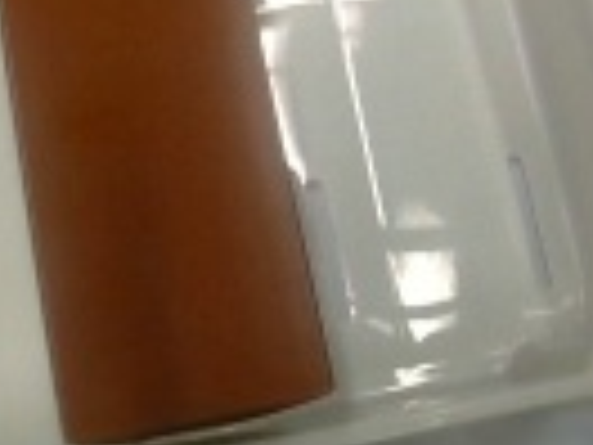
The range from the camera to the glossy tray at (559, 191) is 256 mm.
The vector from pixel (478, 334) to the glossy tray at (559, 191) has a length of 44 mm.
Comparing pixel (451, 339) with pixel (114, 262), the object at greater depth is pixel (451, 339).
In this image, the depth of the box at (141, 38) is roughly 178 mm.
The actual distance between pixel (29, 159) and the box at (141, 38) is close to 31 mm.
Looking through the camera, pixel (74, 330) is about 166 mm away.
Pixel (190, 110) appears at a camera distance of 178 mm.
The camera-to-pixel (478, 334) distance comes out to 245 mm.
